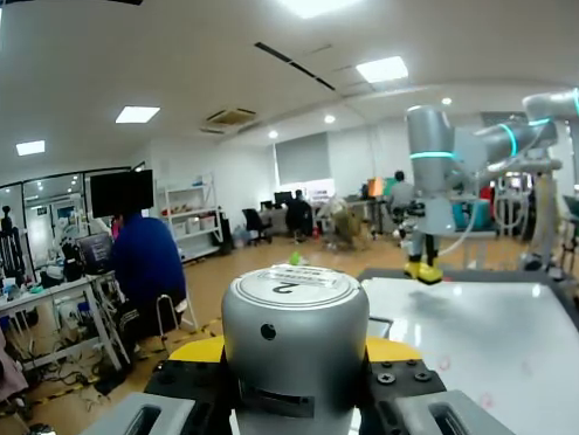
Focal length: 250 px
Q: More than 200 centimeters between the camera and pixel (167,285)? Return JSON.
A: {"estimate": false}
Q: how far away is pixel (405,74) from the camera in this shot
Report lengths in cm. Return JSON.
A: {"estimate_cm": 273.6}
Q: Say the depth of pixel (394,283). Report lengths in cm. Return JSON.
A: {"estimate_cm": 66.5}
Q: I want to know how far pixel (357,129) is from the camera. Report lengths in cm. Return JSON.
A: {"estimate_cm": 509.0}
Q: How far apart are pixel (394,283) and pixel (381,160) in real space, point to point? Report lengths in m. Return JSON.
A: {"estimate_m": 4.779}
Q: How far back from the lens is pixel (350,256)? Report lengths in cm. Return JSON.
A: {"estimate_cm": 373.3}
